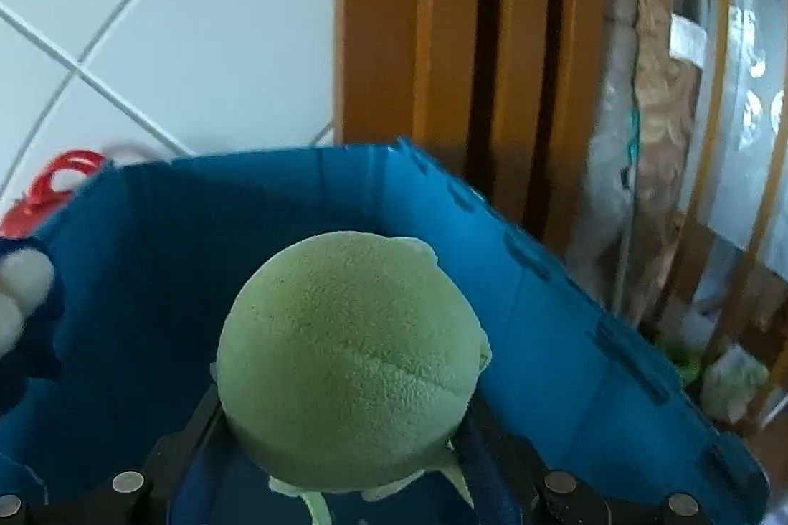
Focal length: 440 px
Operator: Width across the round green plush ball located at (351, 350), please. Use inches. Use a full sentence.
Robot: Width-wise, the round green plush ball located at (351, 350) comes in at 2.5 in.
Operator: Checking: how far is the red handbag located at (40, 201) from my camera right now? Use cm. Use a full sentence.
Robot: Relative to the camera, the red handbag located at (40, 201) sits at a depth of 55.8 cm.
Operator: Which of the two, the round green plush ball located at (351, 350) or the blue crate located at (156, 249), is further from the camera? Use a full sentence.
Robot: Given the round green plush ball located at (351, 350) and the blue crate located at (156, 249), the farther one from the lens is the blue crate.
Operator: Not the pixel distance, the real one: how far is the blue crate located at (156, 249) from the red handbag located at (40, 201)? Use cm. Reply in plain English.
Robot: Straight-line distance, the blue crate located at (156, 249) to the red handbag located at (40, 201): 22.5 cm.
